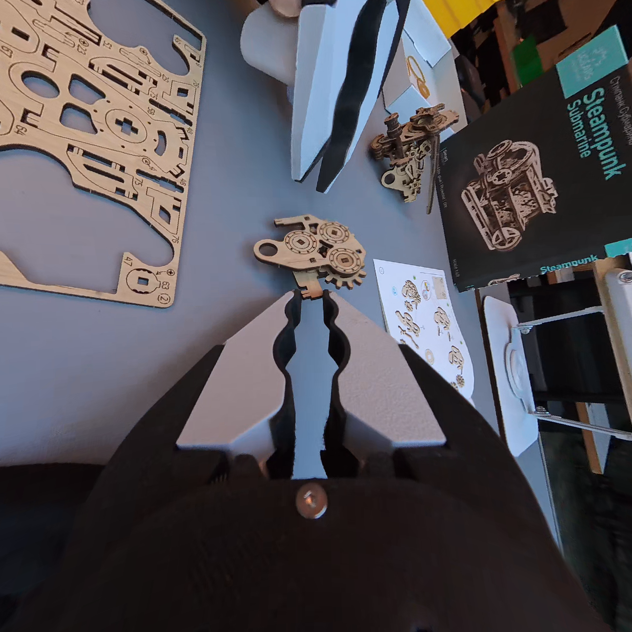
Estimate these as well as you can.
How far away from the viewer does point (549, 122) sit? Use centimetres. around 26.4 centimetres
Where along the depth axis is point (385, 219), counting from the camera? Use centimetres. around 25.5 centimetres
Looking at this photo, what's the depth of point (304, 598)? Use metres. around 0.039 metres
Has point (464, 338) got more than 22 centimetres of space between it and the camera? yes
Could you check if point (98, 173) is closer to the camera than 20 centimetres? yes
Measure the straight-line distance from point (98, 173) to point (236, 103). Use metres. around 0.100 metres
